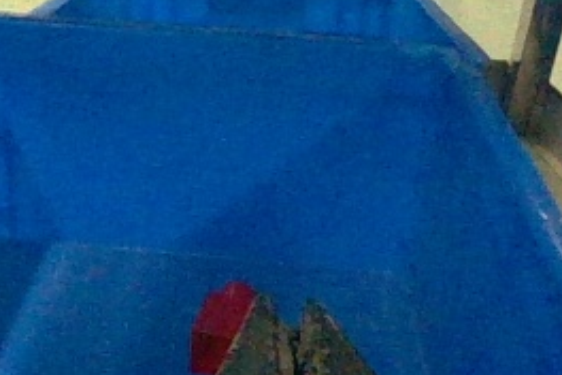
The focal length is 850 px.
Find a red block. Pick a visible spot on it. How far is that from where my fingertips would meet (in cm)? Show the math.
Where the fingertips would meet: at (280, 324), depth ≈ 10.1 cm
Red block: at (226, 307), depth ≈ 50.1 cm
Forward = object depth − fingertip depth = 50.1 − 10.1 = 40.0 cm
Right of the fingertips ≈ 0.4 cm
Down from the fingertips ≈ 8.1 cm
Straight-line distance = √(forward² + right² + down²) = √(40.0² + 0.4² + 8.1²) = 40.8 cm
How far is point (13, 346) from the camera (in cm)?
49.9
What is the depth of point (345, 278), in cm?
57.4
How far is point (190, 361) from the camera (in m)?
0.49
